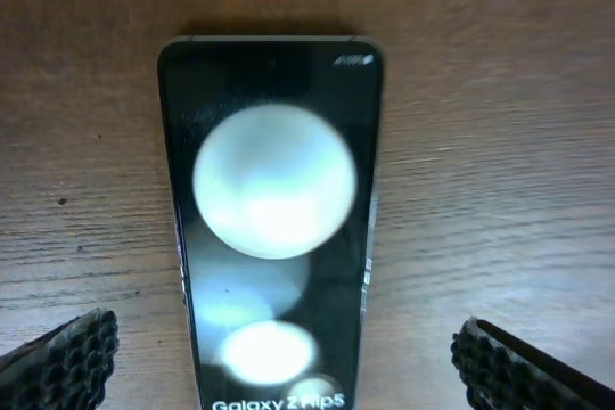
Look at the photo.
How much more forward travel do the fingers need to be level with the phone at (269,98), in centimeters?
5.5
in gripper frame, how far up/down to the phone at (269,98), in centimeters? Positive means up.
5.0
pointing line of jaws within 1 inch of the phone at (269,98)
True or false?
false
